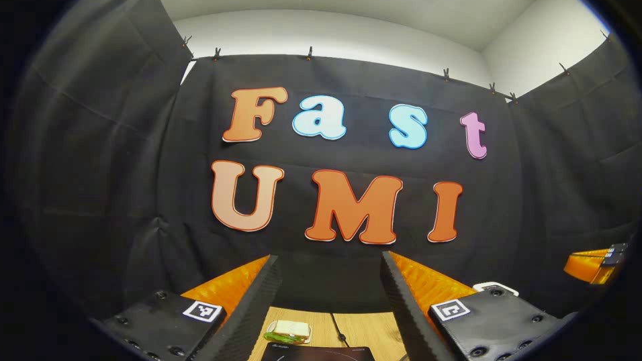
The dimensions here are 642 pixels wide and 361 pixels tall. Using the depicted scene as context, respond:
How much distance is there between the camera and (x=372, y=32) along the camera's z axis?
67.91 inches

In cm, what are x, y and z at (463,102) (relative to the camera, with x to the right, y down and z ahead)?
(82.5, -48.4, 96.5)

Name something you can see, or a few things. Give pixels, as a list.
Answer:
- small plate (307, 337)

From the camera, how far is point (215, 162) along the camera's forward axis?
0.866 metres

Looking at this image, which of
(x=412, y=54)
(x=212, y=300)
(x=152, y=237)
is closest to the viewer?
(x=212, y=300)

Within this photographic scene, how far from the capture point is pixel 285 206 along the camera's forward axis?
0.833 metres

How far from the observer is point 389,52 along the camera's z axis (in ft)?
5.654

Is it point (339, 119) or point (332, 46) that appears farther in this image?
point (332, 46)

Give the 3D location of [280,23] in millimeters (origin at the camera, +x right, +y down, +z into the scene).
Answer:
(-475, -1974, 1753)

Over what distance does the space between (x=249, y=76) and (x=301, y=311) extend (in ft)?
4.303

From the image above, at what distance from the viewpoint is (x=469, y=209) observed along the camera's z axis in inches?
32.68

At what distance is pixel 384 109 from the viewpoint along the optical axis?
94.4cm

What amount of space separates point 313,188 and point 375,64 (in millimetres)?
859

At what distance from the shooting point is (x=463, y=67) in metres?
1.717

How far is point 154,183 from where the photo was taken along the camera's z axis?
758 millimetres

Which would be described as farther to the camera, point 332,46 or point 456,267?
point 332,46

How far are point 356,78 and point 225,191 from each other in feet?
2.917

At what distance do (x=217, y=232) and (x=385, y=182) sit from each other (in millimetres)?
742
